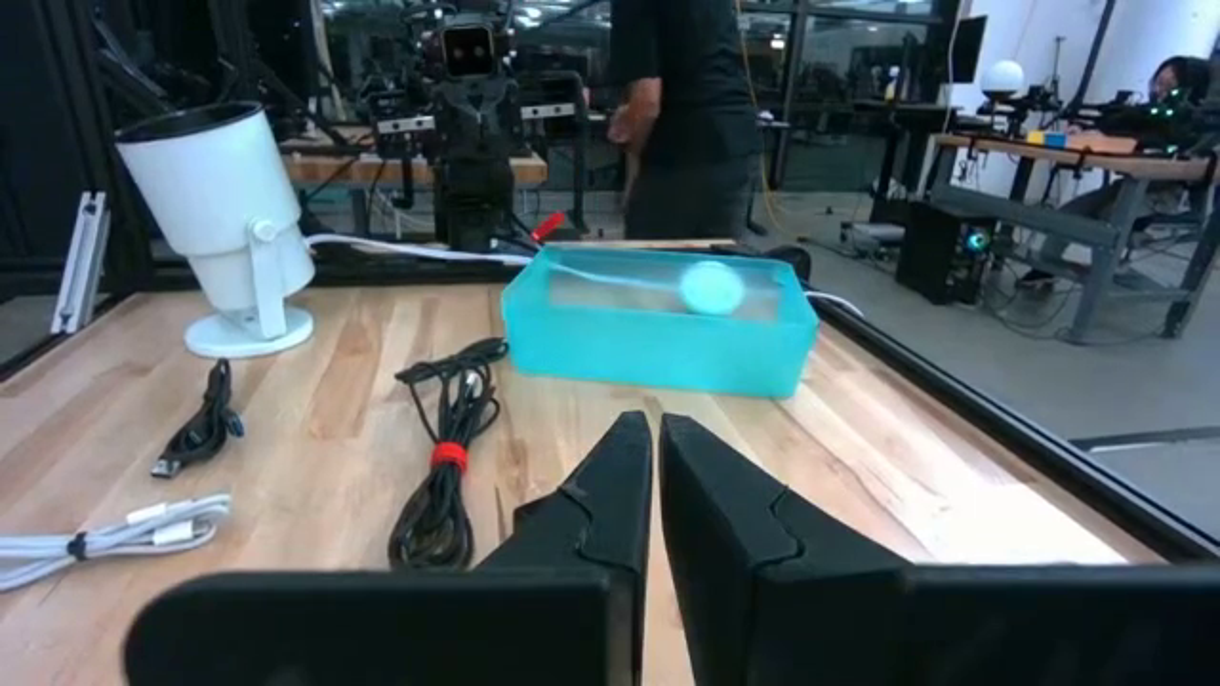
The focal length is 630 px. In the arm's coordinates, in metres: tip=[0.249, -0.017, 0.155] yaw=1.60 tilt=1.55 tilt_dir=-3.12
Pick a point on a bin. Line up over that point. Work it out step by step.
Bin: pixel (658, 322)
Spot straight below the gripper: below the image
Error right in the image ≈ 0.028 m
Error up in the image ≈ 0.347 m
Image right, in the arm's axes = (cos(yaw), sin(yaw)) = (cos(1.60), sin(1.60)) = (-0.029, 1.000)
Image up, in the arm's axes = (-sin(yaw), cos(yaw)) = (-1.000, -0.029)
Move = error right × image right + error up × image up = 0.028 × (-0.029, 1.000) + 0.347 × (-1.000, -0.029) = (-0.348, 0.018) m
Goal = tip + move = (0.249, -0.017) + (-0.348, 0.018) = (-0.099, 0.001) m
Length of the move = √((-0.348)² + 0.018²) = 0.348 m
Lined up already (within 0.02 m)? 0.348 ≥ 0.02, so no
